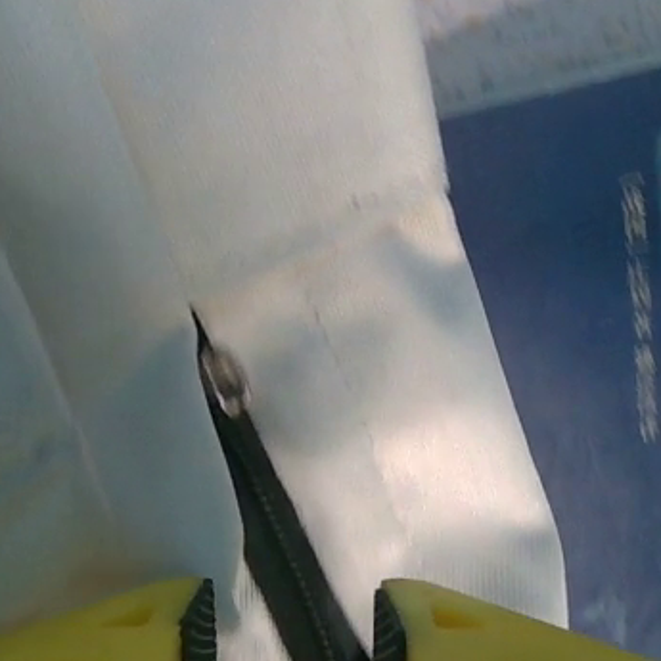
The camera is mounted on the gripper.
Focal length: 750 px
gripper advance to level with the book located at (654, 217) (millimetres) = 76
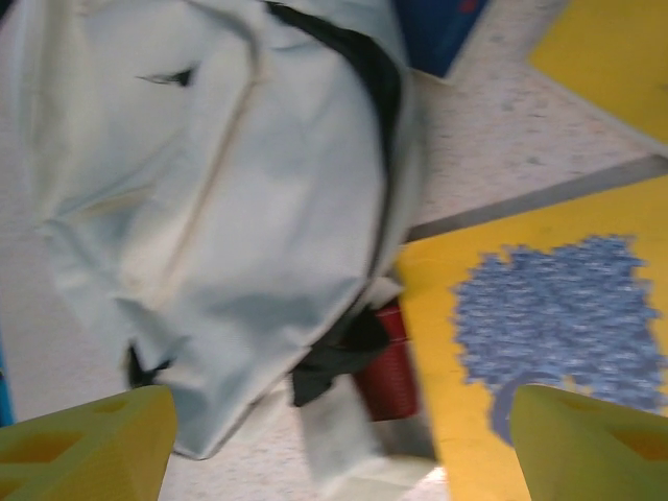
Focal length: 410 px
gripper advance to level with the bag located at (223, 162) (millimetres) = 208
